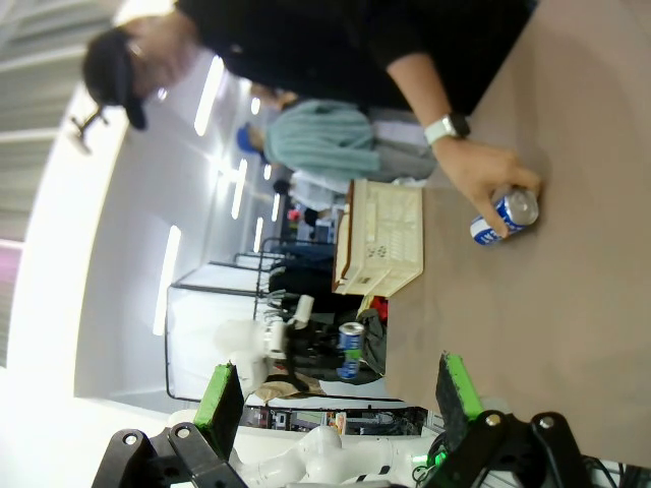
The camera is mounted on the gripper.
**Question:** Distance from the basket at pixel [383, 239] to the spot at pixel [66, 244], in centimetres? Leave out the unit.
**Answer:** 192.0

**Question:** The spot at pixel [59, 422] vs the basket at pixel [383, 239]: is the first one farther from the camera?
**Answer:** Yes.

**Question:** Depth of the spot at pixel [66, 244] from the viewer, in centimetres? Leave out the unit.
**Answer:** 187.2

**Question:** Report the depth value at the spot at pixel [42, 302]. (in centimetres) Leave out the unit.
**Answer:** 175.6

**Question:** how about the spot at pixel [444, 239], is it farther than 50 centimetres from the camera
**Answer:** Yes.

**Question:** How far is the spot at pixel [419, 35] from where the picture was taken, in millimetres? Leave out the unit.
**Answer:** 544

